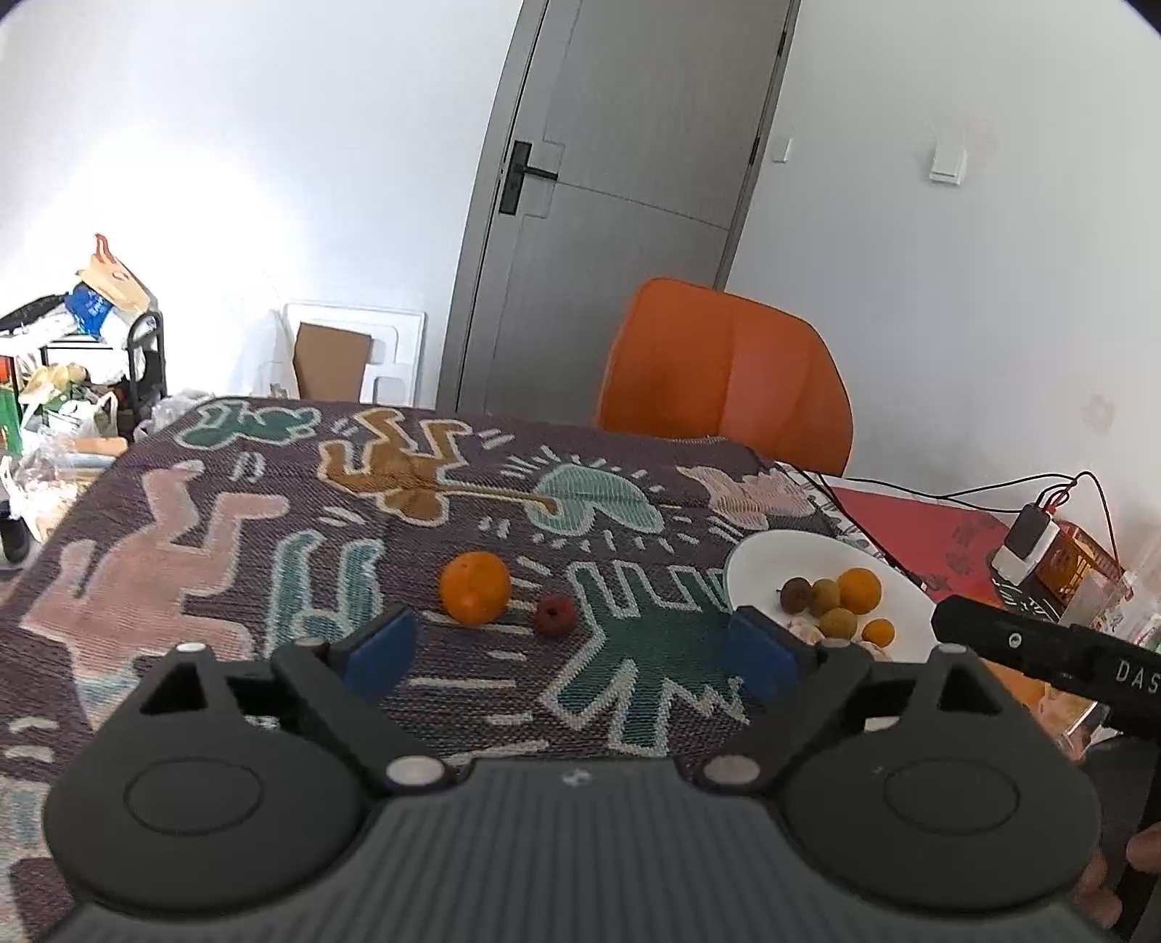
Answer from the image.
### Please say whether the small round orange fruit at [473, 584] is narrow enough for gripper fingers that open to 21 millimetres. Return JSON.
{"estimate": false}

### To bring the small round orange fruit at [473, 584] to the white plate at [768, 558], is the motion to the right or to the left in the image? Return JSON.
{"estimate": "right"}

